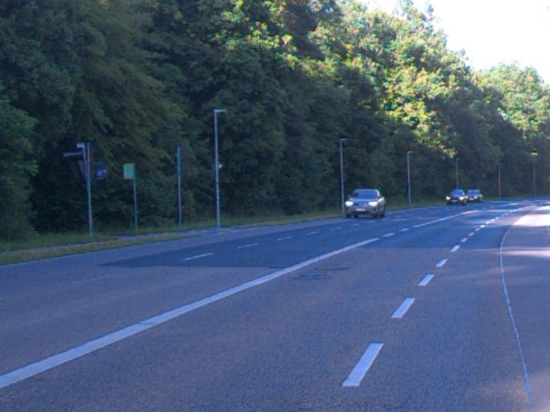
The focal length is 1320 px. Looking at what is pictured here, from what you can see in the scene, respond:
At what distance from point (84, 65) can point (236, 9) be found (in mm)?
15644

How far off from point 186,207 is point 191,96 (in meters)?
9.35

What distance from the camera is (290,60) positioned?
73.3 metres

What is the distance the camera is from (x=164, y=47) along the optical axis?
225 feet

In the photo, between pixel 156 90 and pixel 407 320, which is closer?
pixel 407 320

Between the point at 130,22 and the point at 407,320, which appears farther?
the point at 130,22

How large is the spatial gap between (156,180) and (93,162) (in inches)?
151

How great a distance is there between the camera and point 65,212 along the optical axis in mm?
59346

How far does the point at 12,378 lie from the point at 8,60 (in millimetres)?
33914

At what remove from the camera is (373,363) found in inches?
482

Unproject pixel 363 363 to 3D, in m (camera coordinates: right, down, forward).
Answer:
(0.82, 1.39, 12.26)

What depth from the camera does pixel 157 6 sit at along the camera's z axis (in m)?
62.9

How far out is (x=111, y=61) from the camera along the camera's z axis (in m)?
59.3

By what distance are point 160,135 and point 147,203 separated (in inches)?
202

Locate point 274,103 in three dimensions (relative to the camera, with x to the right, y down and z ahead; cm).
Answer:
(1, -531, 7261)

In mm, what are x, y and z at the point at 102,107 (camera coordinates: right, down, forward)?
(-7107, -3970, 57322)

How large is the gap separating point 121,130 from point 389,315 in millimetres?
44578

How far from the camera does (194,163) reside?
2651 inches

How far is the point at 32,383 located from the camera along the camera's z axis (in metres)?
11.5

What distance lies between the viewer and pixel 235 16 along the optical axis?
70.8 metres
